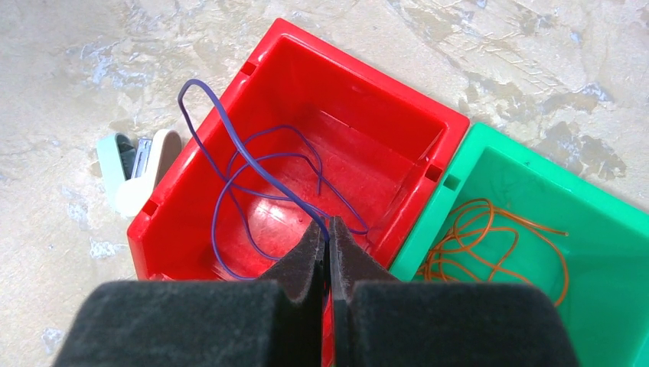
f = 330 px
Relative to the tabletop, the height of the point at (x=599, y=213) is seventy-six millimetres.
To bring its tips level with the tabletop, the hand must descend ninety-one millimetres.
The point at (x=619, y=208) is seventy-nine millimetres above the tabletop.
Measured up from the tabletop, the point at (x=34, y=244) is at zero millimetres.
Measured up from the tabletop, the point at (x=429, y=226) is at eighty millimetres.
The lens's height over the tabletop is two hundred forty-one millimetres.
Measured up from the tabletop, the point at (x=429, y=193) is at seventy-nine millimetres.
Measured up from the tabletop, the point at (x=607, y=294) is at fifty-one millimetres.
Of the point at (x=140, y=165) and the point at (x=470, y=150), the point at (x=470, y=150) is higher.
